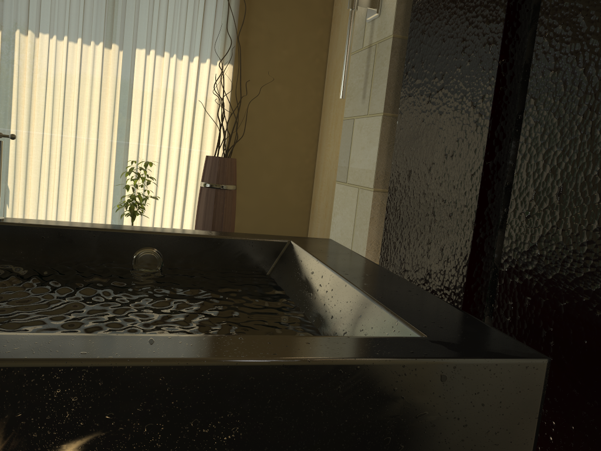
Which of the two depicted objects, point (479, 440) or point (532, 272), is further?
point (532, 272)

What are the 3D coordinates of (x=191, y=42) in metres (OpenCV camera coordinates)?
(-0.75, -1.21, 3.59)

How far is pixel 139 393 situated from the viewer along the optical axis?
2.13ft

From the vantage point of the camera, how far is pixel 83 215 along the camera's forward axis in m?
3.56

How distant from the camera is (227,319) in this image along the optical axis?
3.92 feet

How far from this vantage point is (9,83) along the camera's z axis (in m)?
3.34

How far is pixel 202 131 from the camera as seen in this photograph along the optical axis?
3.70 meters

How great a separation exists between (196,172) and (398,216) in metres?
2.13

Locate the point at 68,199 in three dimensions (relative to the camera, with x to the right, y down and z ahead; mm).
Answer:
(-1572, -120, 3533)

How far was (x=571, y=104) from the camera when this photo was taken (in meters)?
1.18

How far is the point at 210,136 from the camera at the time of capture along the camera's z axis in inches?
147

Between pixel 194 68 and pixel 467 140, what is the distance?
2551 millimetres

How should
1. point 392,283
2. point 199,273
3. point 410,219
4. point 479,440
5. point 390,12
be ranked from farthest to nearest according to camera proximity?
point 390,12 > point 410,219 > point 199,273 > point 392,283 > point 479,440

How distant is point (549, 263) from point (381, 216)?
1.00 metres

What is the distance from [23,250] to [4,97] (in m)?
2.32

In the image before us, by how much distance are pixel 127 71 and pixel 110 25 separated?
0.99 feet

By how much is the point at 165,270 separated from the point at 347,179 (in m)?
1.10

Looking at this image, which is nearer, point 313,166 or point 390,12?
point 390,12

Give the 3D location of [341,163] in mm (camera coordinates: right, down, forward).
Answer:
(198, -262, 2530)

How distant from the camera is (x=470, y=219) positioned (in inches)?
59.7

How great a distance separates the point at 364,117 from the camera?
2296 mm

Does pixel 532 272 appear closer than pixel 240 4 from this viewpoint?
Yes

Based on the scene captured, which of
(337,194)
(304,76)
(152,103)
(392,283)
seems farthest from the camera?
(304,76)
